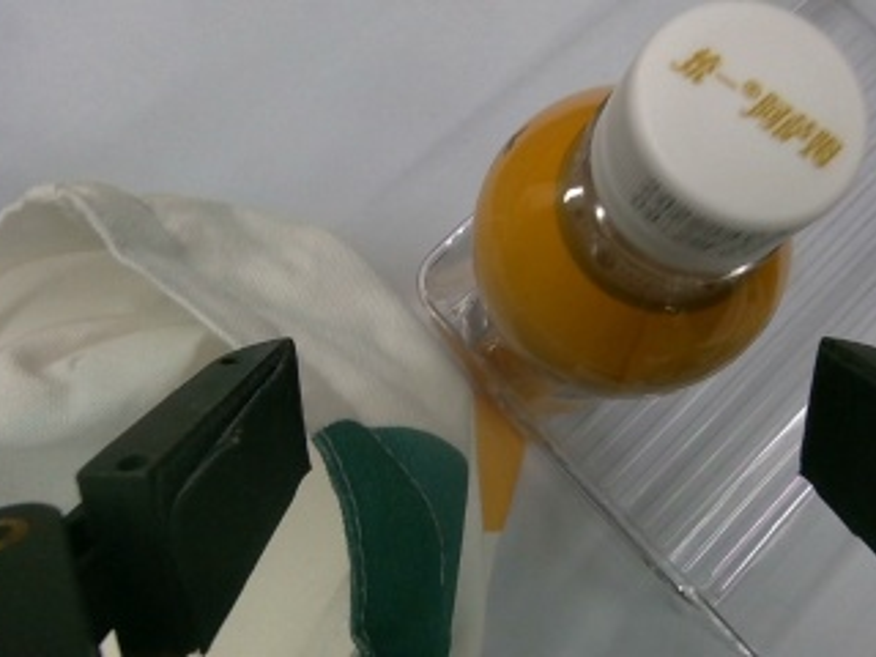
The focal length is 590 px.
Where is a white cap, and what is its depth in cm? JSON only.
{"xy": [732, 127], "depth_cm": 6.6}
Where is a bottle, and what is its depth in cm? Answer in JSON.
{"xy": [658, 182], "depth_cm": 6.6}
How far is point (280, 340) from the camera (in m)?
0.090
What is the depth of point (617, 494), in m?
0.223
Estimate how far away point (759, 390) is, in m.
0.234
